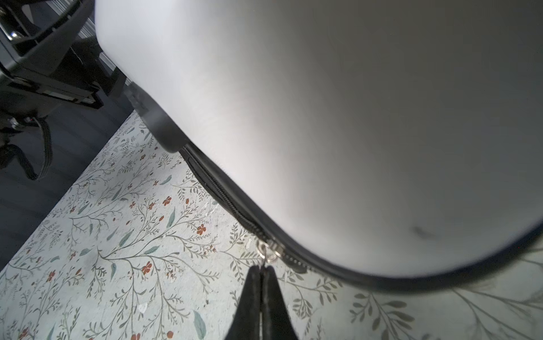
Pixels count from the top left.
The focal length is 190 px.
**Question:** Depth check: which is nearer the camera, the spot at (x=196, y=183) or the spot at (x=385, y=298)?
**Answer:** The spot at (x=385, y=298)

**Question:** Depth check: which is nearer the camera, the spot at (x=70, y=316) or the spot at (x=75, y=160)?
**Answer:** The spot at (x=70, y=316)

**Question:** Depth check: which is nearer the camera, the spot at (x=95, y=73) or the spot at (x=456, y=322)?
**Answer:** The spot at (x=456, y=322)

